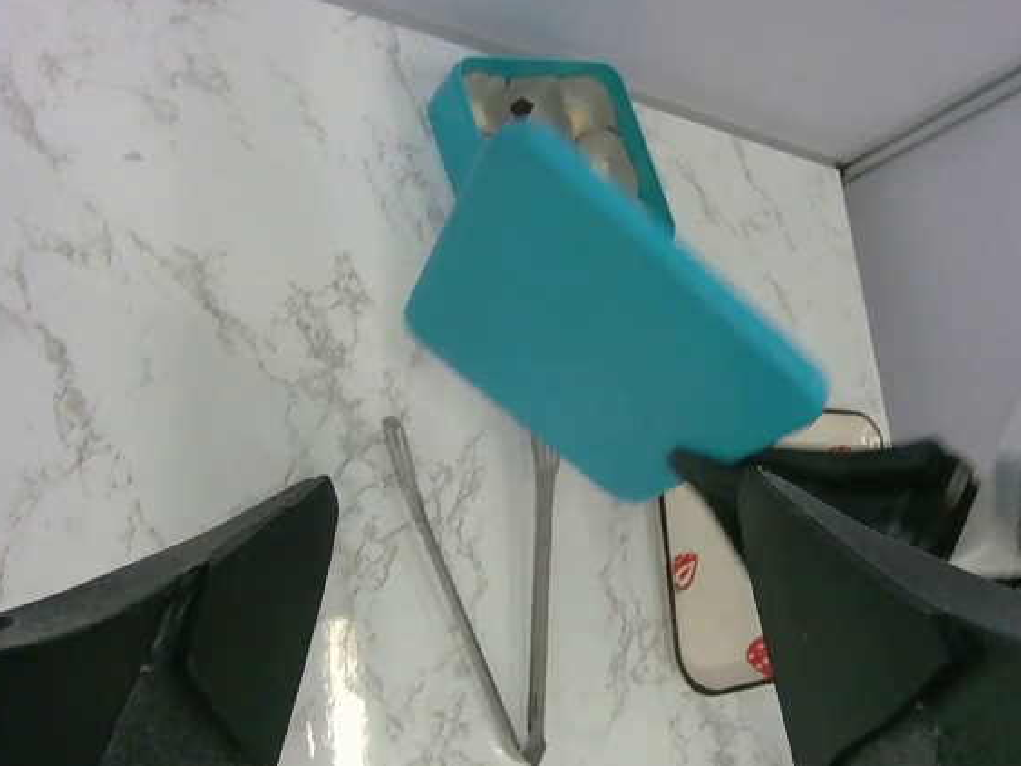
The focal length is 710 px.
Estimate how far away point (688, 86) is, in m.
0.77
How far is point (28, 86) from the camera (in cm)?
45.0
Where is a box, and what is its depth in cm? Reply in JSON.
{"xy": [450, 102], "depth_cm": 57.5}
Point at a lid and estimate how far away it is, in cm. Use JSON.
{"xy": [604, 320], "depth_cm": 33.3}
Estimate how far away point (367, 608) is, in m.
0.49
